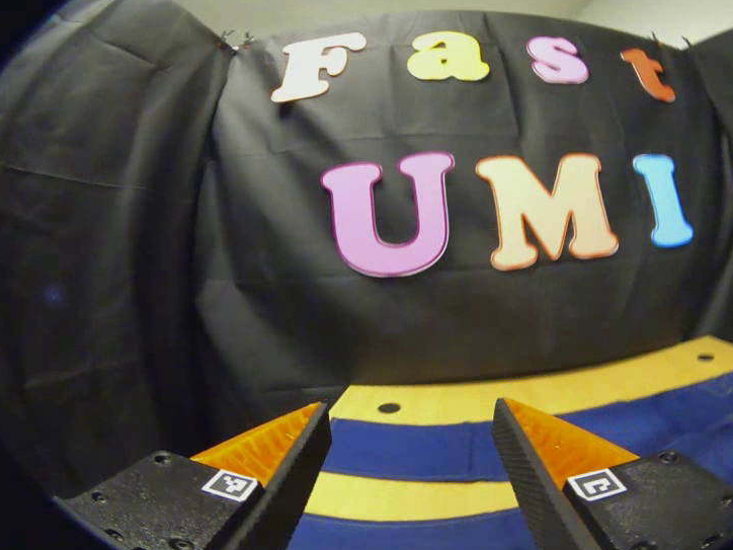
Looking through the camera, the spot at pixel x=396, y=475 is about 41.5 centimetres away.
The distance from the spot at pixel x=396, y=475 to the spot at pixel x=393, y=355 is 36.6 centimetres.
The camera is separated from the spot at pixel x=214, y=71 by 73.7 centimetres.
